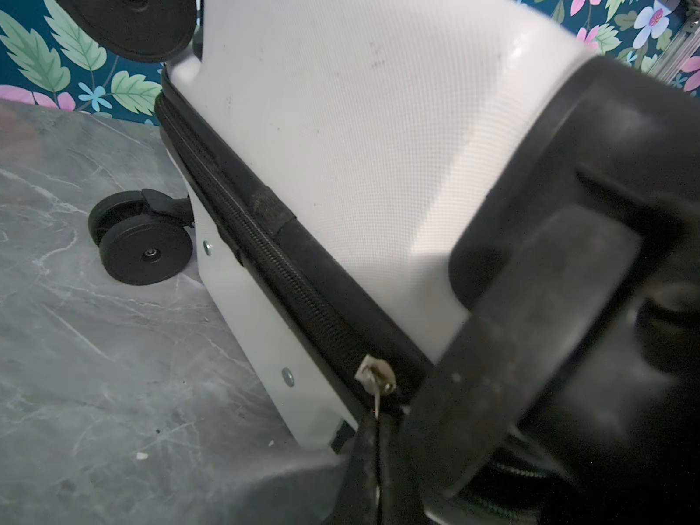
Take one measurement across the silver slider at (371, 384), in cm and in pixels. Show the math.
True size ≈ 1.4 cm
Edges: (354, 375), (388, 394)
Size in the image = √((388 - 354)² + (394 - 375)²) = 39 px
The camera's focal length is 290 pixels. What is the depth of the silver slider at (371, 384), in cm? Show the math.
Distance = focal length × true size / size in the image = 290 × 1.4 / 39 = 10.4 cm
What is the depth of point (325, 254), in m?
0.122
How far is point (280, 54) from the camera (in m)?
0.130
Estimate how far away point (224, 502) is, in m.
0.170
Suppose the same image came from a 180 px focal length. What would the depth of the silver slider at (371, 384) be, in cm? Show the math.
Distance = focal length × true size / size in the image = 180 × 1.4 / 39 = 6.5 cm
